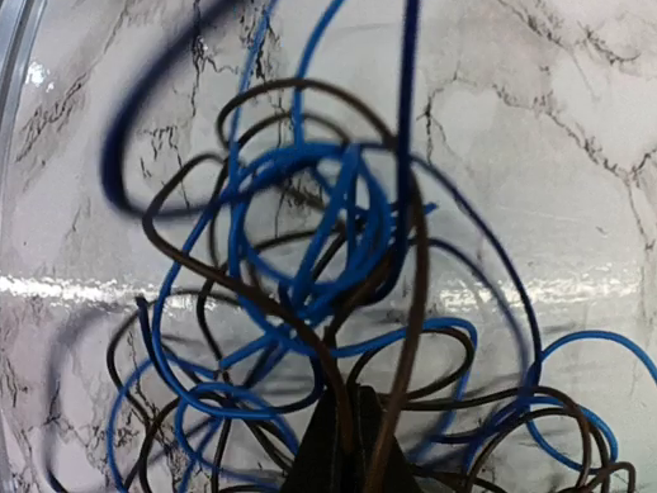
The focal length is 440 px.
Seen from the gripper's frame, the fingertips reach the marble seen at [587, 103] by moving 6.7 cm right, 6.1 cm up and 4.6 cm forward.
